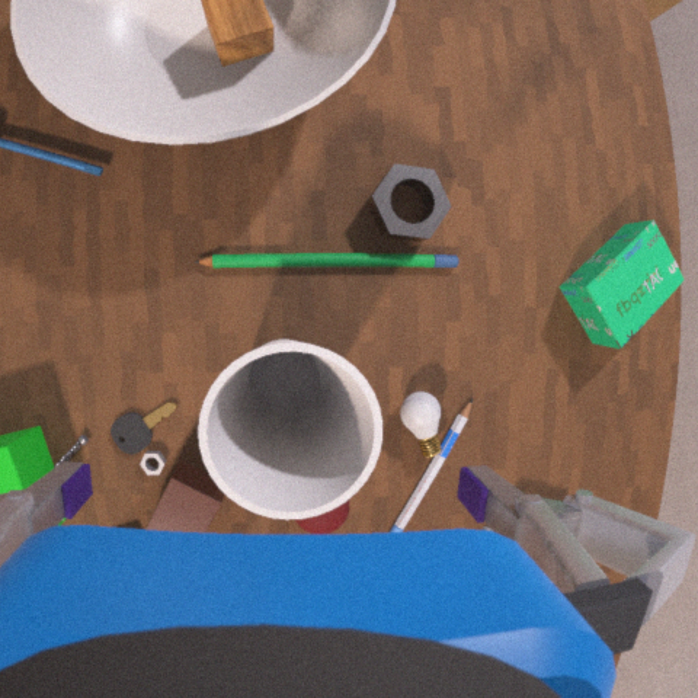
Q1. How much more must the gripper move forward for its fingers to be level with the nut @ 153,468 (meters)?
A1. Around 0.148 m forward.

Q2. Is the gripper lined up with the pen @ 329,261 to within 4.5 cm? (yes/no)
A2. no

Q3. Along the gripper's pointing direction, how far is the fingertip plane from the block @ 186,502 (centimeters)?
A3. Around 12.1 cm forward.

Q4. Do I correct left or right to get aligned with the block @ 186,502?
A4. Hmm, left.

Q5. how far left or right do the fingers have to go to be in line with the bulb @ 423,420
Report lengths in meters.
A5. Best guess: 0.080 m to the right.

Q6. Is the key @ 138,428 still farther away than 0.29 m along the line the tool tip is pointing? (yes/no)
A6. no

